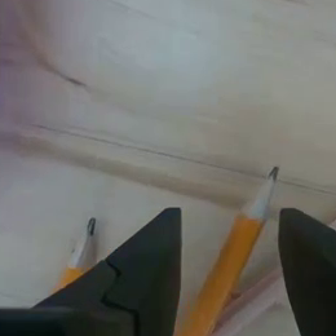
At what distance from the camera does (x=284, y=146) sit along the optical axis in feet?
0.397

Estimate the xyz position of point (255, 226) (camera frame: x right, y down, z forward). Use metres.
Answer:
(0.026, 0.017, 0.122)

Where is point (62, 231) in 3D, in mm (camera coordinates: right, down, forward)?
(-31, 19, 129)

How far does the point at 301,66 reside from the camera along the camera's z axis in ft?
0.391

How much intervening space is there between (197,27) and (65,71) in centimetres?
4.1

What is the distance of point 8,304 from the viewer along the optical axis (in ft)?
0.432

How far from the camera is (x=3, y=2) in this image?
0.417ft

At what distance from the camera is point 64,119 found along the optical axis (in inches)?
5.00

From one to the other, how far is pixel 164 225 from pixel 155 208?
0.033 m

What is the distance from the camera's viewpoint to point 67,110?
0.416ft

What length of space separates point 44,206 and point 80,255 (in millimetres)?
18

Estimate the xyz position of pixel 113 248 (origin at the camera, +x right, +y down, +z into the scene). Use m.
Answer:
(-0.016, 0.024, 0.128)

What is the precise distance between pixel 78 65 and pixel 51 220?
47mm

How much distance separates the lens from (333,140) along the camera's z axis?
4.70 inches

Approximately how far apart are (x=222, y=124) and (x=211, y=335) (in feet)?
0.204

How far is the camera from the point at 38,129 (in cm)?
12.8

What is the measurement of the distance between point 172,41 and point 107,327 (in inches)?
3.72

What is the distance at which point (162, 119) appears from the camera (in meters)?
0.124
